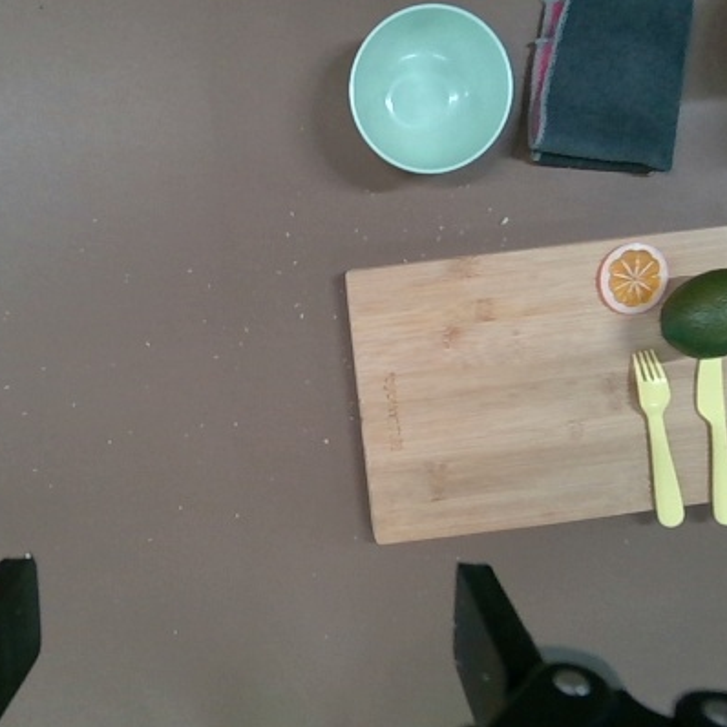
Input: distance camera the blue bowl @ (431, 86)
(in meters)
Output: Depth: 0.547 m.
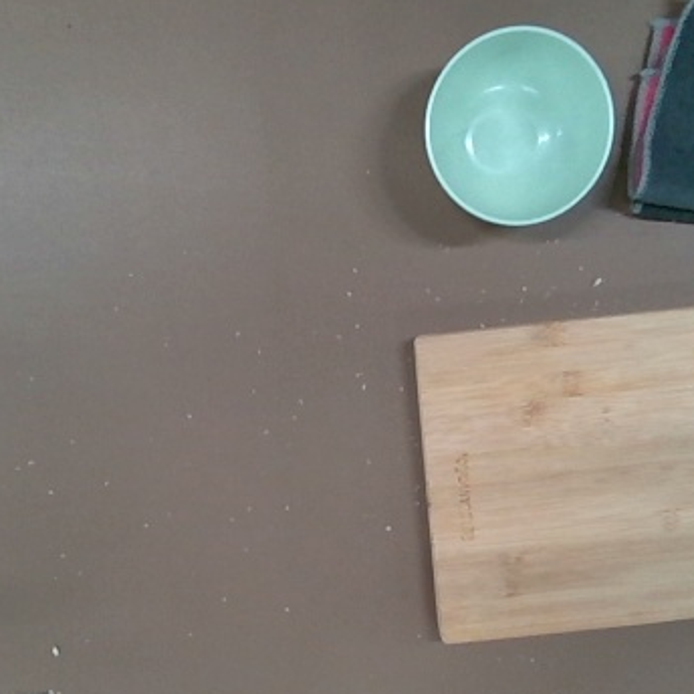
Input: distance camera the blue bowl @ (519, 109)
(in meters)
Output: Depth: 0.519 m.
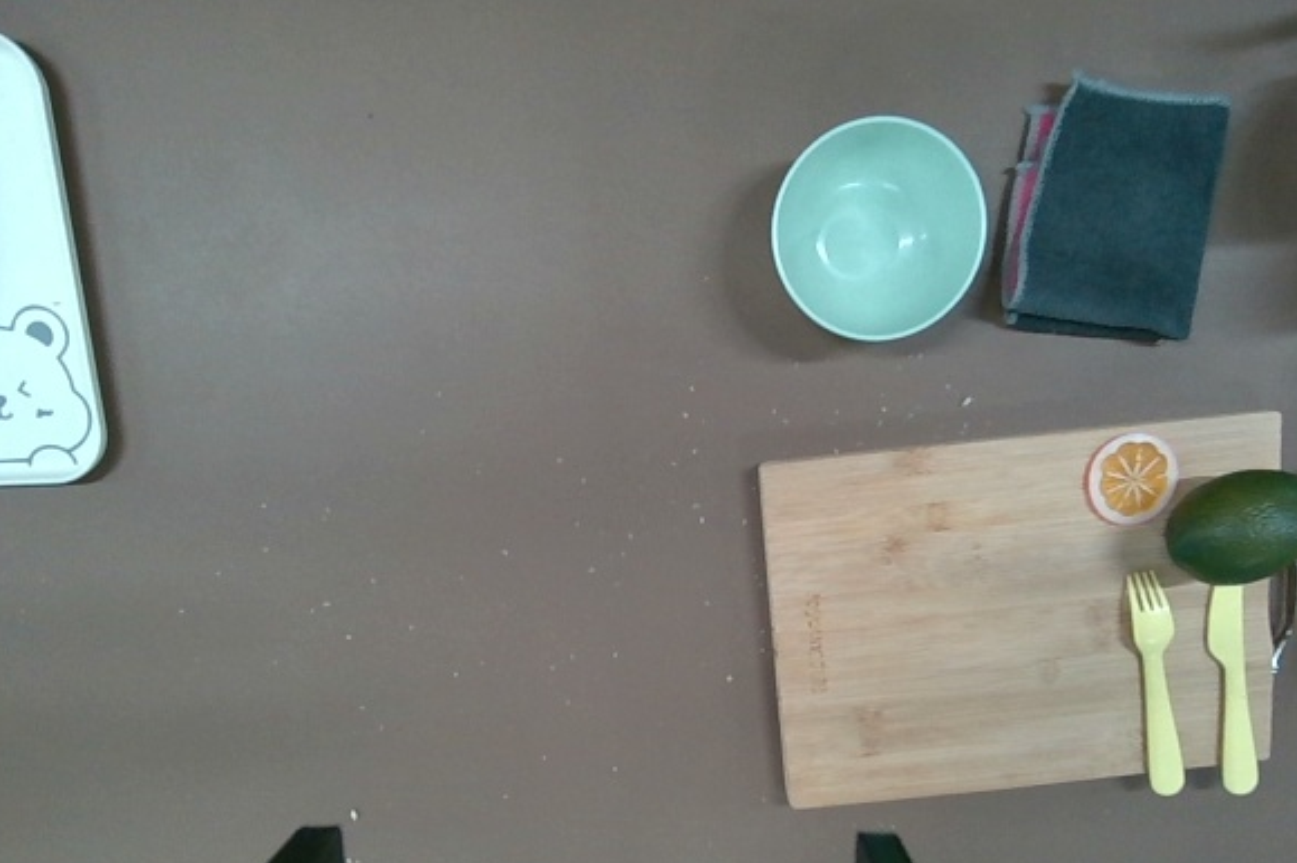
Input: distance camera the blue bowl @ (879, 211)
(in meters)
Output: Depth: 0.509 m.
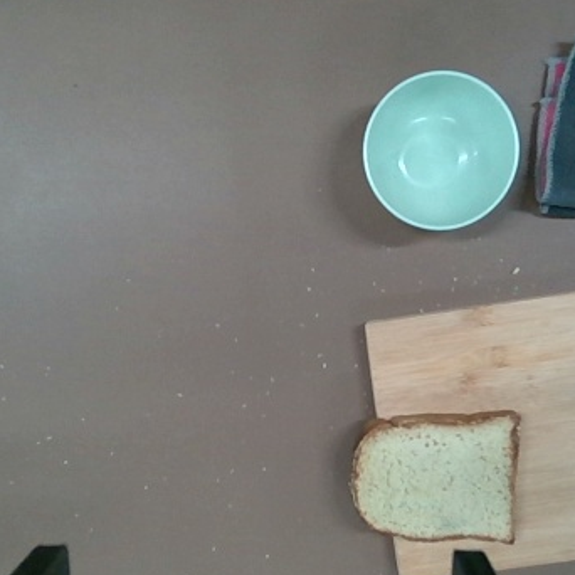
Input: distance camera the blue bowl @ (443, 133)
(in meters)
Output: Depth: 0.527 m.
